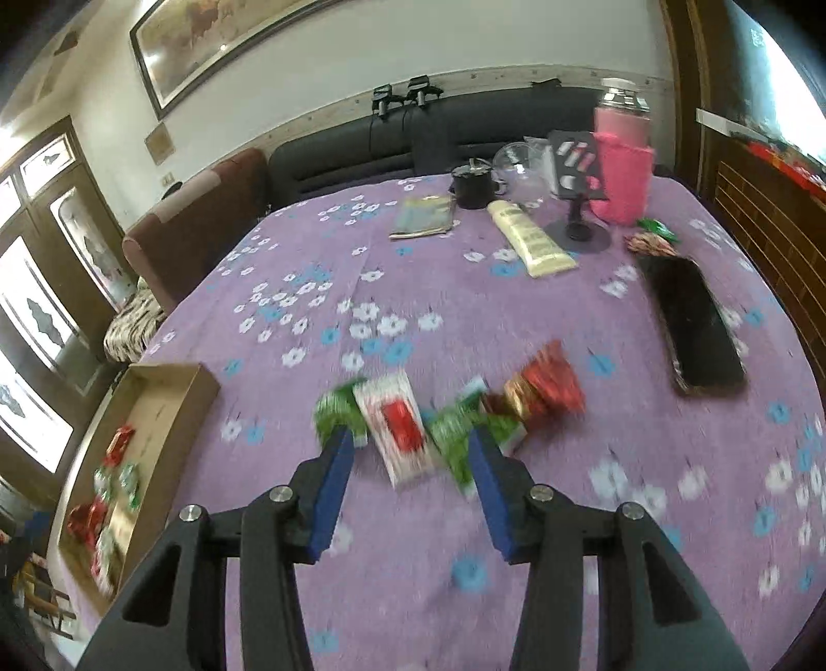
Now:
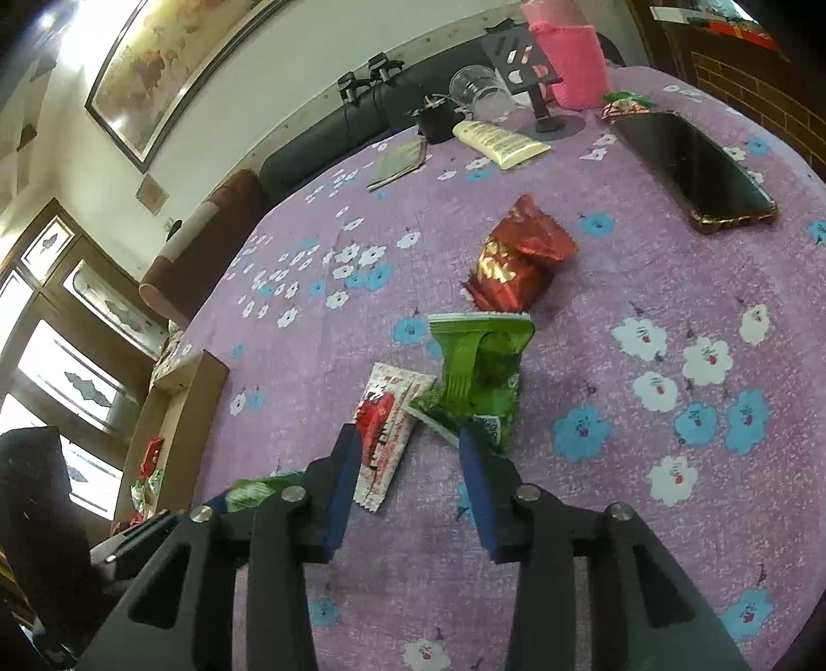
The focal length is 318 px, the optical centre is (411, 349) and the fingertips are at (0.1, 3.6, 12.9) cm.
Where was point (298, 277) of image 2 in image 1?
[308, 315]
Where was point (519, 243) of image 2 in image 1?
[542, 389]
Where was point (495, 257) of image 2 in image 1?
[519, 393]
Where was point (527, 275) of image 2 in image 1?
[538, 412]
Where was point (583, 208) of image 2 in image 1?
[593, 345]
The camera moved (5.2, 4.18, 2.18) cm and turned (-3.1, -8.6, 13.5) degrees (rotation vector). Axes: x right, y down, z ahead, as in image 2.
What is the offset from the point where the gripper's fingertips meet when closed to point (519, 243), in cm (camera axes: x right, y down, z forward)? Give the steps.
Same point in image 1: (542, 389)
Lens distortion: too large to triangulate
Depth ≈ 13.8 cm
Right of the camera ≈ 5.1 cm
Down from the camera ≈ -5.0 cm
Offset = (right, down, depth) − fingertips = (5.1, -5.0, 13.8) − (0.1, 3.6, 12.9) = (5.0, -8.6, 0.9) cm
Would the fingertips close on that exact spot? no
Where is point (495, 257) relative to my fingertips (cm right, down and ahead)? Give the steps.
Same point in image 1: (519, 393)
Lens distortion: small
Corrected for the turn = (519, 393) rotated by (3.1, 8.6, -13.5) degrees = (580, 344)
Disparity in y = 344 − 257 = 87 px
Pixels from centre = 344 − 349 = -5 px
Depth = (focal length × move down − pixels from centre × move ahead) ÷ disparity = (318 × 4.18 − (-5) × 2.18) ÷ 87 = (1329.24 − (-10.9)) ÷ 87 = 1340.14 ÷ 87 = 15.4 cm
Right of the camera ≈ 4.3 cm
Down from the camera ≈ -4.7 cm
Offset = (right, down, depth) − fingertips = (4.3, -4.7, 15.4) − (0.1, 3.6, 12.9) = (4.2, -8.3, 2.5) cm
Would the fingertips close on that exact spot? no
